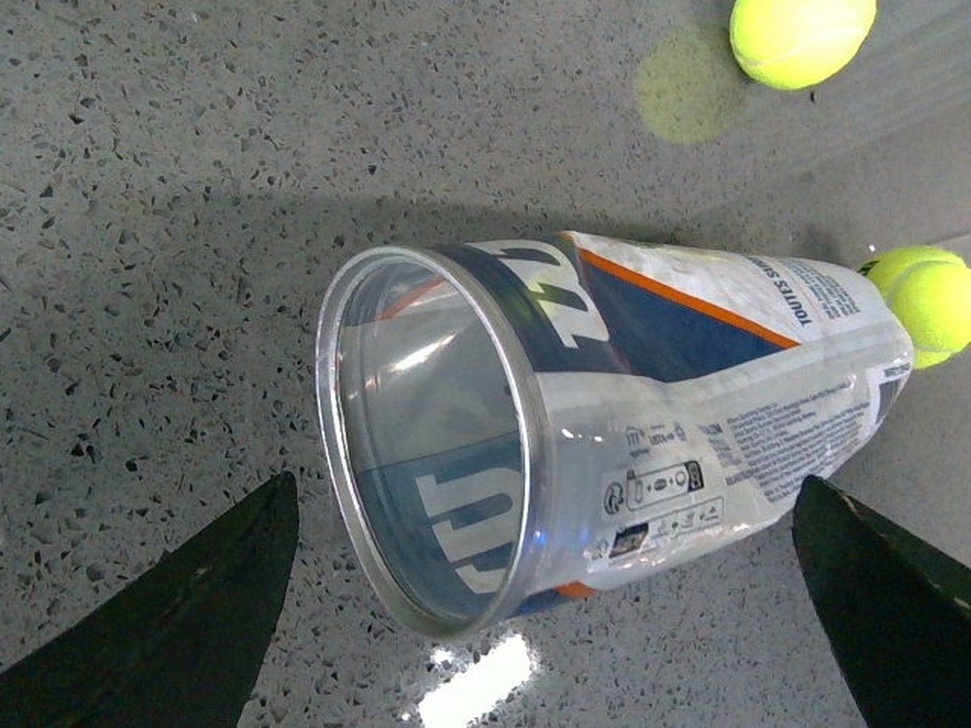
Of the can at (x=562, y=416) or the tennis ball at (x=791, y=44), which would a right-moving sweep hit last?
the tennis ball

Which side of the tennis ball at (x=791, y=44), left or right in the image, would need padding to protect it from a sideways knock against the can at (x=562, y=416)?
left

If the camera faces along -z, as in OpenGL, which would have the smaller z coordinate, the tennis ball at (x=791, y=44) or the can at (x=562, y=416)?
the tennis ball

Pulled directly away from the camera, would the tennis ball at (x=791, y=44) lead the way ahead of the can at (x=562, y=416)?
yes

Sorting the can at (x=562, y=416) and the tennis ball at (x=791, y=44) by pixel row counted from the top, smallest first, which ends up first in the list: the tennis ball at (x=791, y=44) or the can at (x=562, y=416)?
the tennis ball

